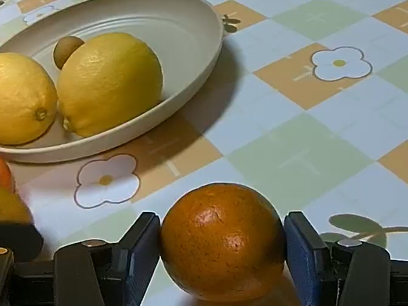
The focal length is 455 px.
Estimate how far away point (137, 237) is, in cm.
11.7
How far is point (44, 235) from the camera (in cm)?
22.0
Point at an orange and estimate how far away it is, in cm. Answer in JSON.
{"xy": [221, 242], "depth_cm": 12.6}
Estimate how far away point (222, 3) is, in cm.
39.1
